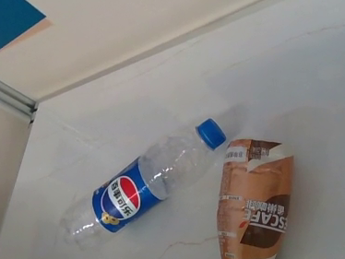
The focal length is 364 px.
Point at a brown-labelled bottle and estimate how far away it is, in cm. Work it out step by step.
Location: (254, 222)
Endpoints: (217, 216), (287, 224)
Size in the image = √((287 - 217)² + (224 - 216)²) = 70 px
Actual size ≈ 5.6 cm
Distance from the camera = focal length × actual size / size in the image = 364 × 5.6 / 70 = 29.1 cm
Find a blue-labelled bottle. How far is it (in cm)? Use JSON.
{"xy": [125, 199], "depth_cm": 40.6}
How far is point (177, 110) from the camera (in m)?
0.474
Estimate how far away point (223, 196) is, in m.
0.315
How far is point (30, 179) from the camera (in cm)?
67.9
